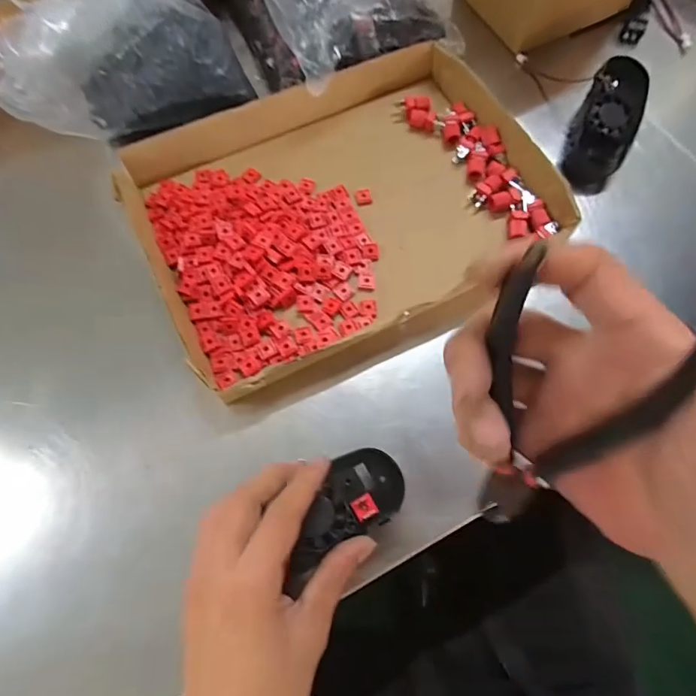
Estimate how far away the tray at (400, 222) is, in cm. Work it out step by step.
Edges: (157, 285), (541, 149)
Actual size ≈ 34.2 cm
Size in pixels = √((541 - 157)² + (285 - 149)²) = 407 px
Focal length ≈ 450 px
Distance from the camera = focal length × actual size / size in pixels = 450 × 34.2 / 407 = 37.8 cm
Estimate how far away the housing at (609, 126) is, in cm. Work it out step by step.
Edges: (638, 61), (572, 189)
Actual size ≈ 12.7 cm
Size in pixels = √((638 - 572)² + (189 - 61)²) = 144 px
Distance from the camera = focal length × actual size / size in pixels = 450 × 12.7 / 144 = 39.7 cm
